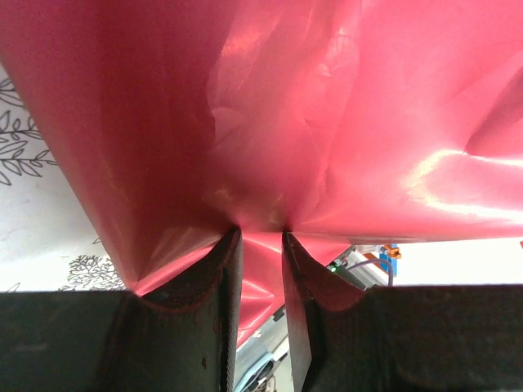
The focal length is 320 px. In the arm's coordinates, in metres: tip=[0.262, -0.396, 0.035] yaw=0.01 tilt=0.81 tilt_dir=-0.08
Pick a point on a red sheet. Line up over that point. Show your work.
Red sheet: at (378, 116)
Spot straight below the gripper: (245, 223)
Offset right in the picture: about 0.074 m
Offset up in the picture: about 0.030 m
Picture right, in the arm's axes = (cos(yaw), sin(yaw)) = (cos(0.01), sin(0.01)) = (1.000, 0.010)
Picture up, in the arm's axes = (-sin(yaw), cos(yaw)) = (-0.010, 1.000)
Move = offset right * picture right + offset up * picture up = 0.074 * (1.000, 0.010) + 0.030 * (-0.010, 1.000) = (0.074, 0.031) m
New position = tip + move = (0.262, -0.396) + (0.074, 0.031) = (0.336, -0.365) m
Length of the move = sqrt(0.074^2 + 0.031^2) = 0.080 m
Lined up before the move (within 0.02 m)? 0.080 >= 0.02, so no
